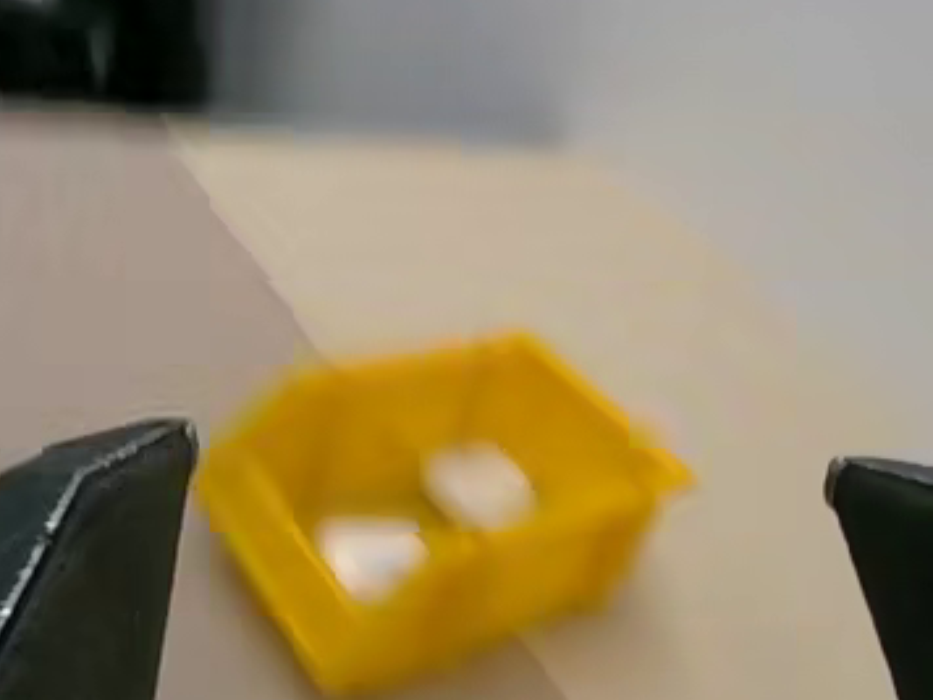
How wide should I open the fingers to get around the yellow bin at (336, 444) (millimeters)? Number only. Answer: 122
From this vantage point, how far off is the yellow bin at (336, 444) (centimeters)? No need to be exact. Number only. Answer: 43
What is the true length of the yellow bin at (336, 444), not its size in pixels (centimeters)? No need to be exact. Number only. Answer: 18
